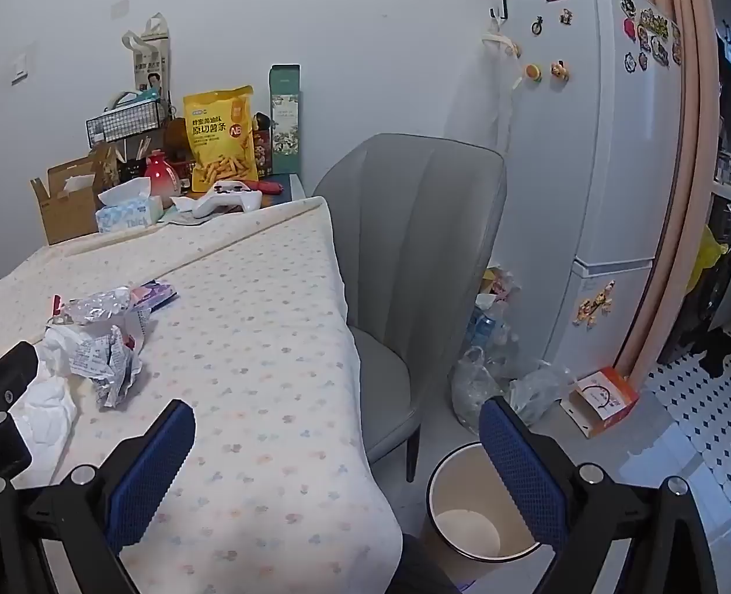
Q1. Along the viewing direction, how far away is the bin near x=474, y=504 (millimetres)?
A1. Approx. 684 millimetres

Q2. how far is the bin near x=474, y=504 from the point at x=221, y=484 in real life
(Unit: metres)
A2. Approx. 0.677 metres

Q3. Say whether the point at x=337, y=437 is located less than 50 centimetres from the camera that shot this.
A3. Yes

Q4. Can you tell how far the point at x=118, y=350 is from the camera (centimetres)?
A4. Approx. 25.2 centimetres

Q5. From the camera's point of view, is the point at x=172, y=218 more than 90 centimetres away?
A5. No

